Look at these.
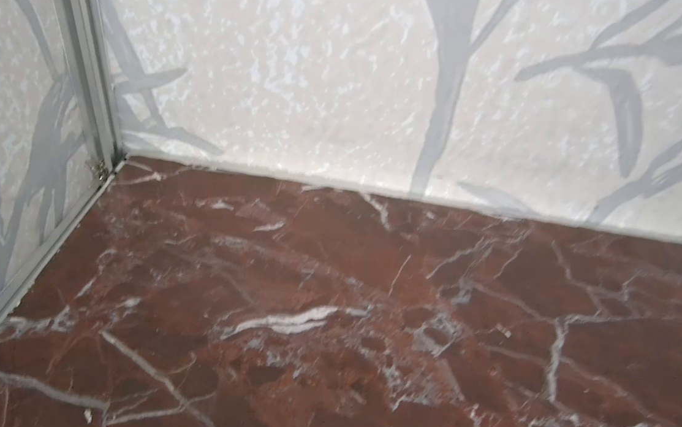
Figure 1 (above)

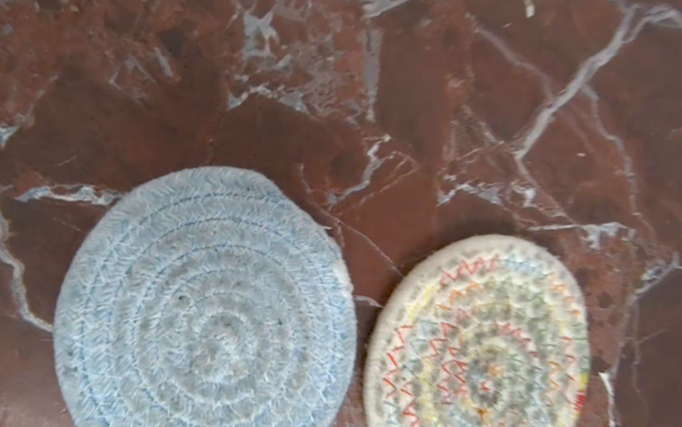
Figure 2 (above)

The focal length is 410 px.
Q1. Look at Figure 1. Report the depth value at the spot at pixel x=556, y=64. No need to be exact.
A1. about 46 cm

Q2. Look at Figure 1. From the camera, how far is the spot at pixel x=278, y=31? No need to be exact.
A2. about 43 cm

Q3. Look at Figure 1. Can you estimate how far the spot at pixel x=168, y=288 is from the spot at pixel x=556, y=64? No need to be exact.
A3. about 42 cm

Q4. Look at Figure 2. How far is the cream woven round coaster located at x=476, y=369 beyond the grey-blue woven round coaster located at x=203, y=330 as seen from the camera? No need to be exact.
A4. about 4 cm

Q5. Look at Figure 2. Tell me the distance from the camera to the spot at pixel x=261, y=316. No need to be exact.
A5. about 14 cm

